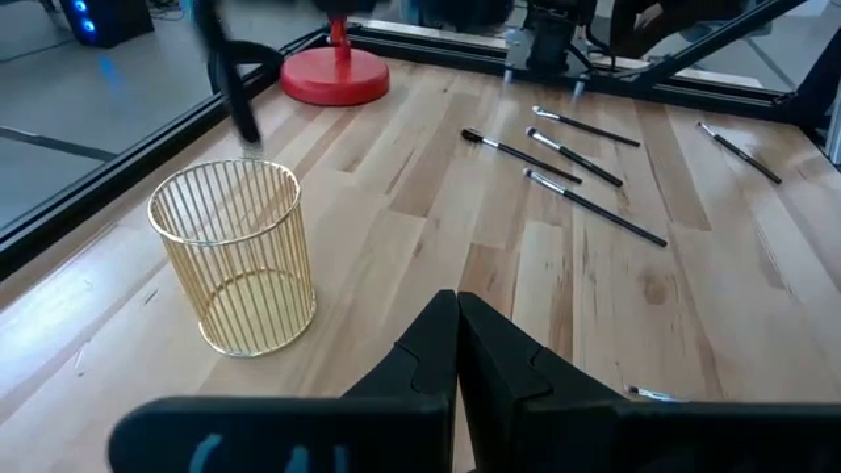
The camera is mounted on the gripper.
Query: What is the projected distance from the fingertips to the dark handle at (570, 196) along the approach direction? Measure in inches.
Result: roughly 12.7 in
Query: lateral delta fingertips to the dark handle at (570, 196)
Measure in inches.
Result: 5.4 in to the right
Query: Measure how far the black stick at (530, 172) is from the gripper's fingertips. Measure in inches.
Result: roughly 14.6 in
